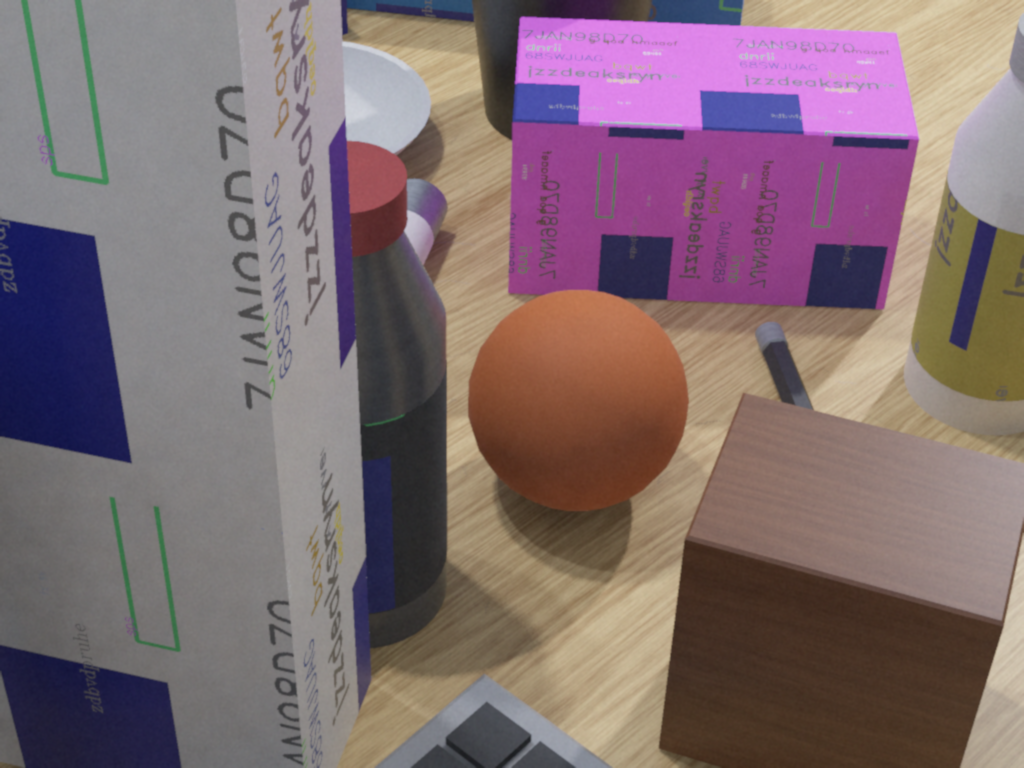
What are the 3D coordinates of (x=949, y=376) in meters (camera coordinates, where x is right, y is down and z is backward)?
(0.140, -0.002, -0.589)

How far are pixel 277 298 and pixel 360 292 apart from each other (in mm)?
83

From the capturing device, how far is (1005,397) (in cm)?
58.6

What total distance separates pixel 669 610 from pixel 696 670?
6.5 cm

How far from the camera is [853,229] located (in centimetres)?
61.9

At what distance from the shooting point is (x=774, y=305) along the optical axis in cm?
64.4

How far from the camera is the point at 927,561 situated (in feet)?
1.444

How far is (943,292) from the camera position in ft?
1.887

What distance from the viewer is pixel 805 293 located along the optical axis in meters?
0.639

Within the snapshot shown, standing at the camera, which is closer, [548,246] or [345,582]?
[345,582]

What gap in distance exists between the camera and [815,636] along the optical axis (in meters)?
0.451

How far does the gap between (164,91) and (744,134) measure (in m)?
0.301

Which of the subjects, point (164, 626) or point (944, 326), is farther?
point (944, 326)

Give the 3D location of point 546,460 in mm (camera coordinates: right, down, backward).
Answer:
(10, 22, -529)

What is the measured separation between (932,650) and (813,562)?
0.036 meters

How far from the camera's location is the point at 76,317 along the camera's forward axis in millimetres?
373

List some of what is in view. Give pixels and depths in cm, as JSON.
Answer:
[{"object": "block", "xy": [839, 595], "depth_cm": 43.9}, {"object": "ball", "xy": [578, 400], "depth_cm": 52.2}]

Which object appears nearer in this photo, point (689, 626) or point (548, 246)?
point (689, 626)
